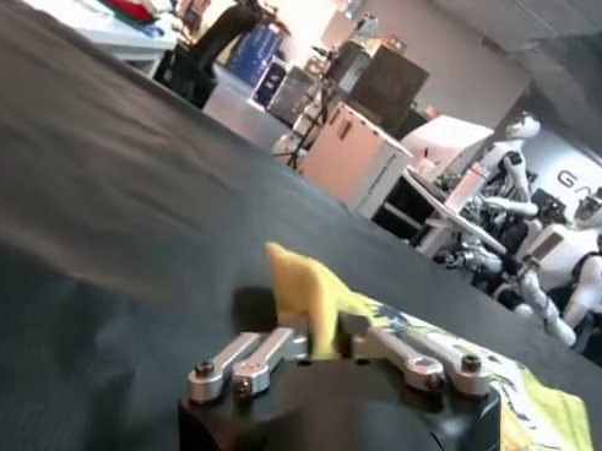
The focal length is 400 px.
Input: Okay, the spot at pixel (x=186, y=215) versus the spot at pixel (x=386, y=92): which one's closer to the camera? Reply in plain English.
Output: Closer: the spot at pixel (x=186, y=215)
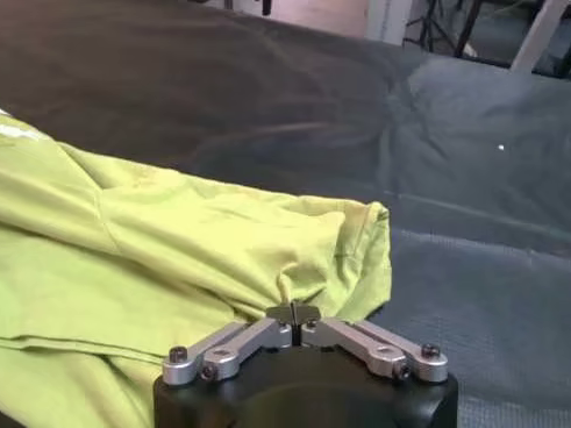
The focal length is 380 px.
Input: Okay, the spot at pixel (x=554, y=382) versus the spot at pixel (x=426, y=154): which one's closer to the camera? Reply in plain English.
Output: Closer: the spot at pixel (x=554, y=382)
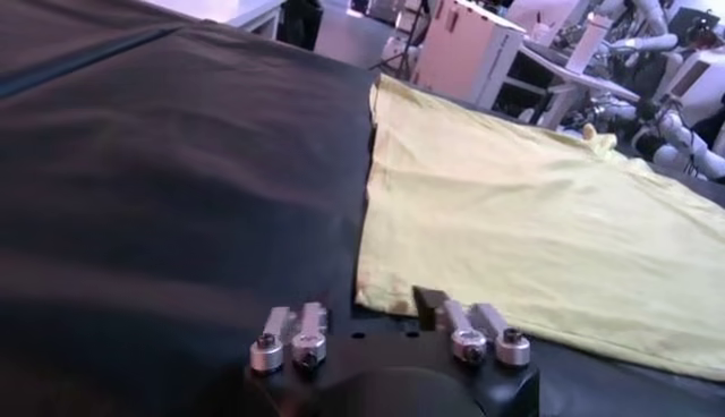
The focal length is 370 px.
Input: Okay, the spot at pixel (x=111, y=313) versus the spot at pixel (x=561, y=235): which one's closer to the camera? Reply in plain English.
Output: Closer: the spot at pixel (x=111, y=313)
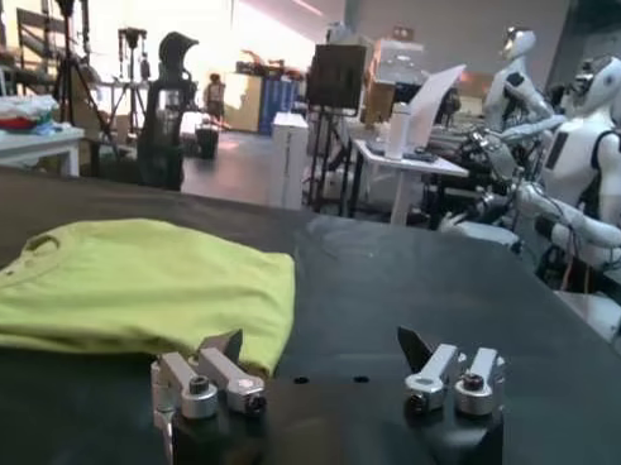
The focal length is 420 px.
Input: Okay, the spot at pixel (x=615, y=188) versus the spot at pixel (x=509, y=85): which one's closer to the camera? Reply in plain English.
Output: Closer: the spot at pixel (x=615, y=188)
